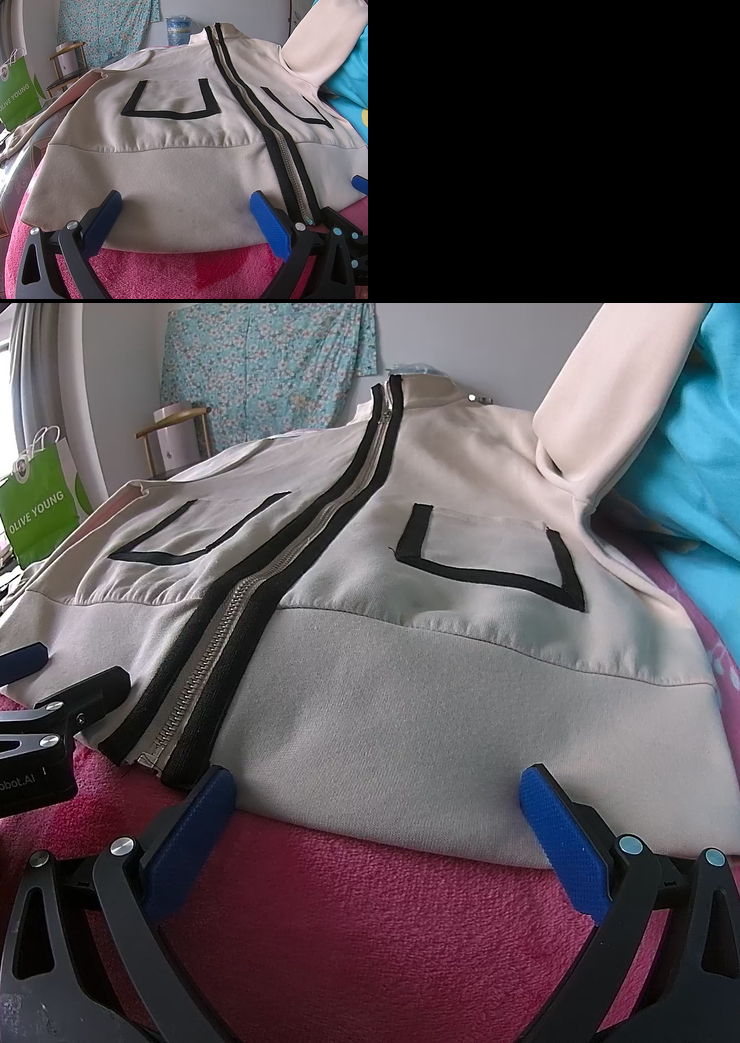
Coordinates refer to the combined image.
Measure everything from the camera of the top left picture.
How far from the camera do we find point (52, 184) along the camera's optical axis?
0.113 meters

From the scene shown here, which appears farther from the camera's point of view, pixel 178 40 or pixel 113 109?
pixel 178 40

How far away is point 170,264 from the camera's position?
8.9 cm

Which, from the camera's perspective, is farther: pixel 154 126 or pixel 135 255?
pixel 154 126

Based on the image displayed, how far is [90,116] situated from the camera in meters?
0.185

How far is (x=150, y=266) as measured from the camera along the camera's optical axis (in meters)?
0.087

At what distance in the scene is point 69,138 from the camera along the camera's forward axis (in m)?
0.152

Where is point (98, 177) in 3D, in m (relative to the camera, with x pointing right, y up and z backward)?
(-0.080, -0.026, -0.130)

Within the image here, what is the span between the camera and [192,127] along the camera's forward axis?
0.557ft

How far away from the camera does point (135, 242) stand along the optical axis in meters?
0.096

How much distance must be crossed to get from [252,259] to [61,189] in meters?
0.175

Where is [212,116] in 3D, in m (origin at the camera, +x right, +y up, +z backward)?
(0.035, 0.040, -0.188)

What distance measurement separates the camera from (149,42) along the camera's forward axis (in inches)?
53.90

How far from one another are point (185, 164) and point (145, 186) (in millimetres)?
40

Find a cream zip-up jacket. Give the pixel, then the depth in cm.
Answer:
(173,137), 16.0 cm

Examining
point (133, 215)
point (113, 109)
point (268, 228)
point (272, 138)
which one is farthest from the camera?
point (113, 109)

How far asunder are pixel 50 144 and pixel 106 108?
0.310ft

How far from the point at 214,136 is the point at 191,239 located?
0.103 meters
